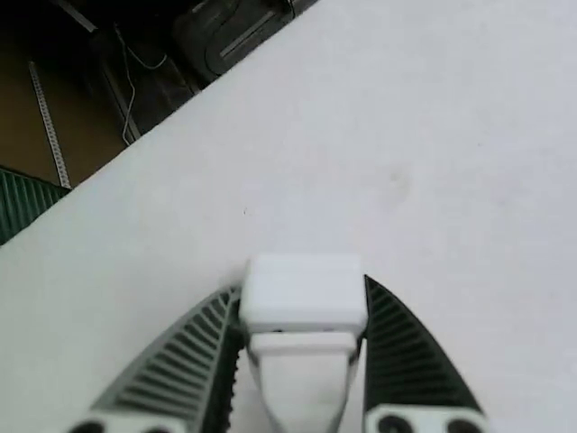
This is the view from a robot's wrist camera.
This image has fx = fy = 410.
Ranking point (x=450, y=152) and the white plug located at (x=301, y=302) by distance from the camera, which comes out farther? Return JSON. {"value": "point (x=450, y=152)"}
What's the depth to point (x=24, y=383) in metres? Return JSON. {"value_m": 0.205}
How far does point (x=109, y=313) lie from the point of view of this shot in metres? Return JSON. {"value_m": 0.196}
Between point (x=114, y=280) and point (x=295, y=308), which is further from where the shot was taken? Return JSON. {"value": "point (x=114, y=280)"}
Check: point (x=383, y=390) nearer than 0.2m to camera? Return JSON. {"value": true}
